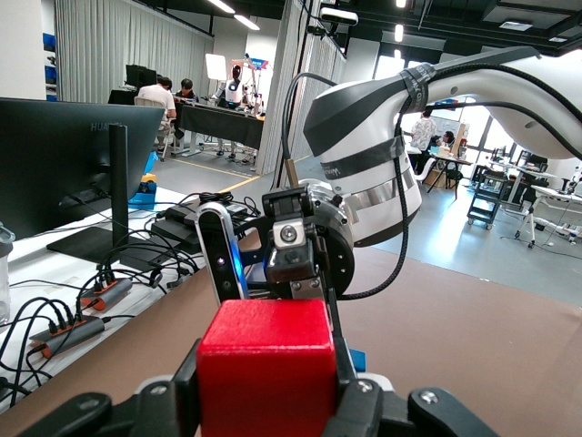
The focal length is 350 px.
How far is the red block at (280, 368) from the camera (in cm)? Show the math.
True span ≈ 4.9 cm
Edge pixels: (197, 368), (335, 368)
Apparent span = 335 − 197 = 138 px
Distance = focal length × true span / apparent span = 350 × 4.9 / 138 = 12.4 cm
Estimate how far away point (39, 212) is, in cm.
79.7
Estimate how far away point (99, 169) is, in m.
0.942
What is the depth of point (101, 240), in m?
1.008
